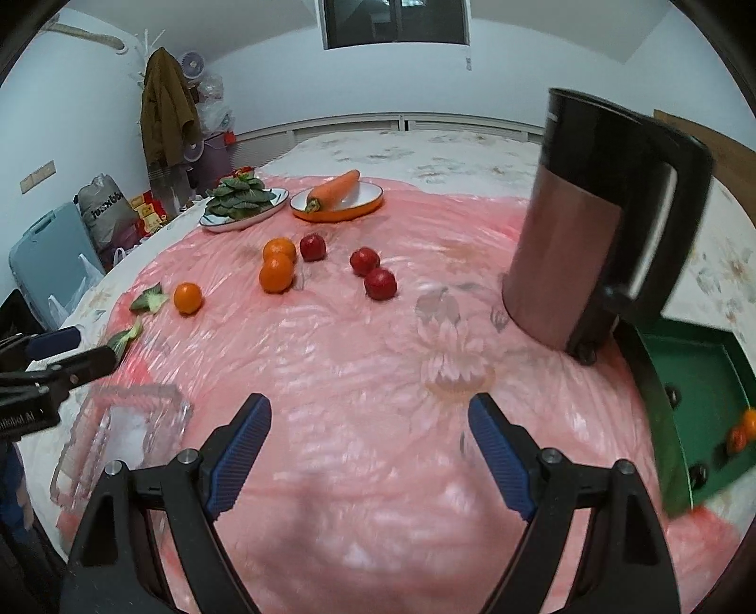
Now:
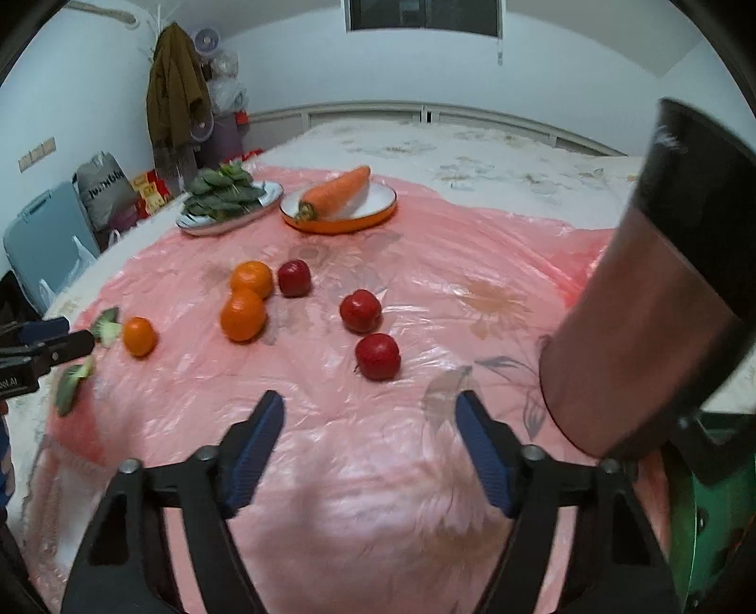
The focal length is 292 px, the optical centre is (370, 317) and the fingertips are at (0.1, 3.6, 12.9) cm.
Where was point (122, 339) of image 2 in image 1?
[171, 302]
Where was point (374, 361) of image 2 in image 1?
[379, 286]
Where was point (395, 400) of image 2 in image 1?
[396, 308]
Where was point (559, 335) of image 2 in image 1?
[511, 267]
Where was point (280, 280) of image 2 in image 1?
[302, 249]
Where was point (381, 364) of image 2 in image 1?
[383, 287]
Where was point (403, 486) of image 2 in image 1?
[407, 353]
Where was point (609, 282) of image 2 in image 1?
[534, 221]
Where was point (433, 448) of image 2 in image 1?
[425, 331]
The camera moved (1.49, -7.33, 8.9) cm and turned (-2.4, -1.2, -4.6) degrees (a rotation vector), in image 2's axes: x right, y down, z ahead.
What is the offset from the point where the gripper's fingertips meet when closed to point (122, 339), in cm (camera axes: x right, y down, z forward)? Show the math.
Same point in image 1: (171, 302)
Lens distortion: too large to triangulate
Estimated depth ≈ 20.8 cm
Right of the camera ≈ -24.3 cm
Down from the camera ≈ 2.2 cm
From the fingertips = (right, down, depth) − fingertips = (-24.3, 2.2, 20.8) − (0.1, 3.6, 12.9) = (-24.4, -1.4, 7.9) cm
Between the fingers? no
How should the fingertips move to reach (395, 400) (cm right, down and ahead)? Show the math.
Same point in image 1: (396, 308)
Lens distortion: small
Corrected for the turn = (396, 308) rotated by (2.4, 1.2, 4.6) degrees = (403, 298)
Parallax in y = 298 − 400 = -102 px
Pixels from centre = 298 − 317 = -19 px
Depth = (focal length × move down − pixels from centre × move ahead) ÷ parallax = (292 × (-7.33) − (-19) × 8.9) ÷ (-102) = (-2140.36 − (-169.1)) ÷ (-102) = -1971.26 ÷ (-102) = 19.3 cm
Right of the camera ≈ 1.8 cm
Down from the camera ≈ 5.7 cm
From the fingertips = (right, down, depth) − fingertips = (1.8, 5.7, 19.3) − (0.1, 3.6, 12.9) = (1.7, 2.1, 6.4) cm
Between the fingers? no
